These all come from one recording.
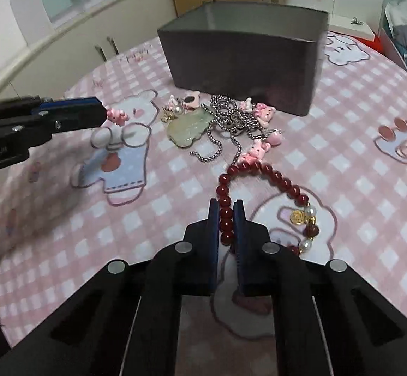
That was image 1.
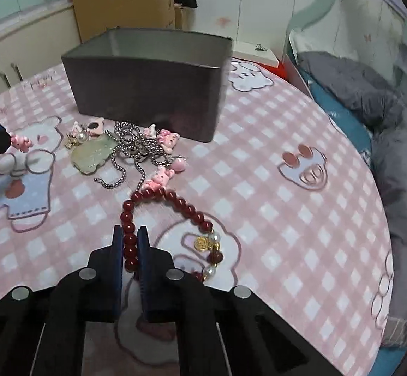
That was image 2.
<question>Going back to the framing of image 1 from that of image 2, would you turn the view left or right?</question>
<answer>Left.</answer>
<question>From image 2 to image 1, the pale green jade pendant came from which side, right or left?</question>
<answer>Left.</answer>
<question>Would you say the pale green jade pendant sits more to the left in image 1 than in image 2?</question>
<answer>No.</answer>
